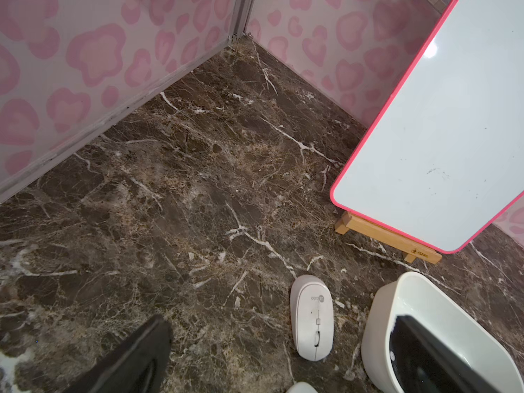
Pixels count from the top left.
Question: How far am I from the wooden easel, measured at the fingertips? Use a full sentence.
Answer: From the fingertips, the distance to the wooden easel comes to 11.6 inches.

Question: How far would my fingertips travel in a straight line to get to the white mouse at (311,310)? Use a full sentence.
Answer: Distance from the claw tips to the white mouse at (311,310) is estimated at 9.2 inches.

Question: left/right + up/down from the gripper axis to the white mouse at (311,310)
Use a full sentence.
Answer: To center the white mouse at (311,310) on the tool axis, the gripper moves 1.5 inches right and 7.0 inches down.

